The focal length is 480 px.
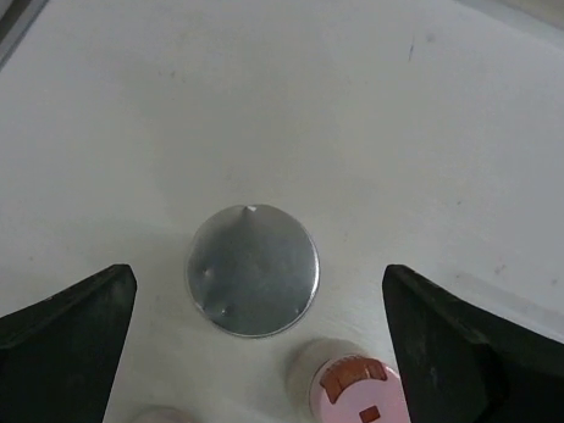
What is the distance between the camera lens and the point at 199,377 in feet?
1.076

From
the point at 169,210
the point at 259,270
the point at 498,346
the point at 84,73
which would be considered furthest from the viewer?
the point at 84,73

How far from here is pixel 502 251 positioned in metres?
0.366

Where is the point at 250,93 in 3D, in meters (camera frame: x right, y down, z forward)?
(-0.025, -0.095, 0.386)

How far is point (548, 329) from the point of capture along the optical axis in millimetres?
353

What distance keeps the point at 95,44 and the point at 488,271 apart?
360 mm

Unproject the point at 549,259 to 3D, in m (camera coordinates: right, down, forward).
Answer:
(0.206, 0.037, 0.367)

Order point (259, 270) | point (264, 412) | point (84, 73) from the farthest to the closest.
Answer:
point (84, 73) > point (264, 412) > point (259, 270)

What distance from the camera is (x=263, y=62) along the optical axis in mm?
394

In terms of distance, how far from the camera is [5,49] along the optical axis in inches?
15.17

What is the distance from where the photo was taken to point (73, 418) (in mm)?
106

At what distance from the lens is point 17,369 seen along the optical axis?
8.5 cm

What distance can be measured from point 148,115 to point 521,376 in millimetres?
353

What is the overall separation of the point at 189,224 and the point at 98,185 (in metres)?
0.076

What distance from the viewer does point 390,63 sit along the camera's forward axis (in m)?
0.401

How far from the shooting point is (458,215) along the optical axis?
14.62 inches

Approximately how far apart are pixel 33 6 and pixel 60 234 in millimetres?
204

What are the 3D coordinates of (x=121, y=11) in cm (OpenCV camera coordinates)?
(-13.5, -16.8, 39.8)

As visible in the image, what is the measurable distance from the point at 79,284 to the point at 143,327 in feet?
0.734

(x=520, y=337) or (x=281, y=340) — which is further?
(x=281, y=340)

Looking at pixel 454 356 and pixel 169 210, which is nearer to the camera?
pixel 454 356

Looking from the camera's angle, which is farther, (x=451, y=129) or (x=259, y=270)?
(x=451, y=129)
